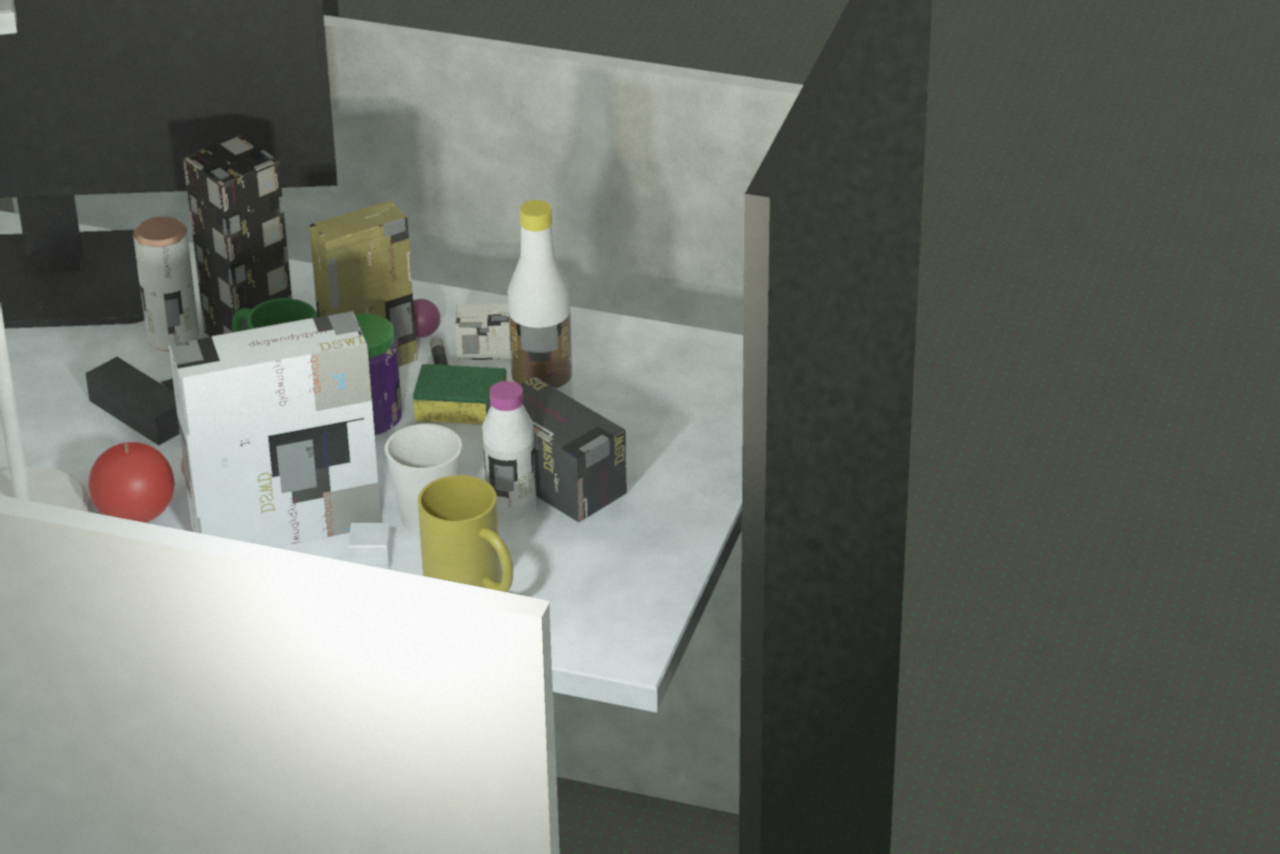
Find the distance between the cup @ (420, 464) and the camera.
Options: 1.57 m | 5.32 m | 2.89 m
2.89 m
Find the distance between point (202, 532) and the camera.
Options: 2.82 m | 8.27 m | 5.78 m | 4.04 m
2.82 m
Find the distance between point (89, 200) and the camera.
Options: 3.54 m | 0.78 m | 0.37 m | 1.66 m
3.54 m
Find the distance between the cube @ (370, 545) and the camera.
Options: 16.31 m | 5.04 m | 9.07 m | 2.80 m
2.80 m
